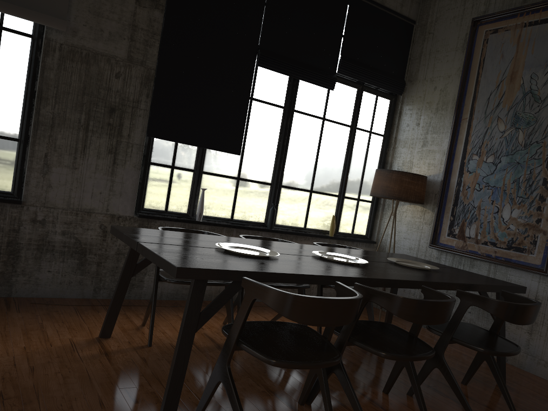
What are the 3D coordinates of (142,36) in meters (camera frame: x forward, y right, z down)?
(5.28, -1.43, -1.84)

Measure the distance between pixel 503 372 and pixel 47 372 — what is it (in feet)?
13.6

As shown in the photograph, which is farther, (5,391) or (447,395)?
(447,395)

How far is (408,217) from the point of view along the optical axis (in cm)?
705

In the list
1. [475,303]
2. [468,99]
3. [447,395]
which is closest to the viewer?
[475,303]

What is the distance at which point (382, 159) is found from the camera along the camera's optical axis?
7470 mm

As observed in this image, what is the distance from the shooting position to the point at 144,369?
3663 mm

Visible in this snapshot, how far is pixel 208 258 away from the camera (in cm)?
327

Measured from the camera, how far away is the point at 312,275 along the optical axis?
3311 mm

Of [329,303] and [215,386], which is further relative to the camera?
[215,386]

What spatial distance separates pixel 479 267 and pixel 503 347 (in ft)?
7.31

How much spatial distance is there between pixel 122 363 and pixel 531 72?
5437 mm

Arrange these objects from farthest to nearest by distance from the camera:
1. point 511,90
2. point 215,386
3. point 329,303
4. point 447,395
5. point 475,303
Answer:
point 511,90
point 447,395
point 475,303
point 215,386
point 329,303

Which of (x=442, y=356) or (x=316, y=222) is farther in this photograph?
(x=316, y=222)

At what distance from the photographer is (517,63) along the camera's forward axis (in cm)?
587

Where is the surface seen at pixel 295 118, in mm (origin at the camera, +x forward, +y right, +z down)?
(6571, 298, -1188)

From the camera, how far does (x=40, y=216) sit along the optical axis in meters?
4.95

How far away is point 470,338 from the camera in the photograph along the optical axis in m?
3.97

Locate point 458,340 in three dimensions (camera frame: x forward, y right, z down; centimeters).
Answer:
(385, 149, 109)

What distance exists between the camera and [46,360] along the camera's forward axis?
353 centimetres

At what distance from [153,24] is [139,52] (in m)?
0.35

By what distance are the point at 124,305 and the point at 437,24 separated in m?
5.79

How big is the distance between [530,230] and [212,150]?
3.85 m
